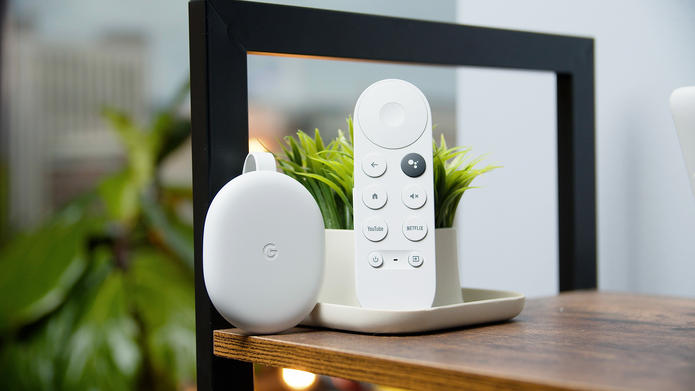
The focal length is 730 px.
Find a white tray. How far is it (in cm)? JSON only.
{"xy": [421, 317], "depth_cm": 37.0}
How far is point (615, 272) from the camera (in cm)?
57.8
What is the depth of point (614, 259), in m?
0.579
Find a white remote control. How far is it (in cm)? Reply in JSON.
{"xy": [394, 197], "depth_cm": 38.1}
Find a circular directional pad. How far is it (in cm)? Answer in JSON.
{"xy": [392, 114], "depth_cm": 38.9}
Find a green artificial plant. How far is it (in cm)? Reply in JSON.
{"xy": [340, 165], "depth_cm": 40.3}
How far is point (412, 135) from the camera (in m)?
0.385
